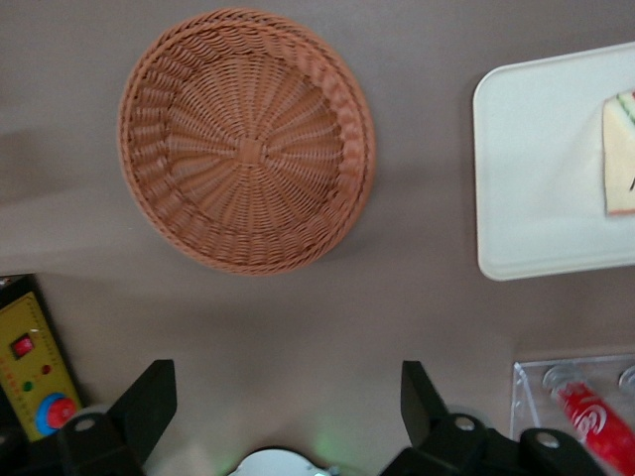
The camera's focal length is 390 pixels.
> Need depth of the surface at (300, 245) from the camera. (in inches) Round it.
19
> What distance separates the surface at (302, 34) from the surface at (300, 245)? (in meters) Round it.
0.23
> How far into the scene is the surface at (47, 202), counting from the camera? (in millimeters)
526
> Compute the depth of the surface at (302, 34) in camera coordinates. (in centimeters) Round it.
38
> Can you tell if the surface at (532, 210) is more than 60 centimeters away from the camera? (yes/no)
No.
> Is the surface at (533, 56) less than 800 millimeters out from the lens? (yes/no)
Yes.
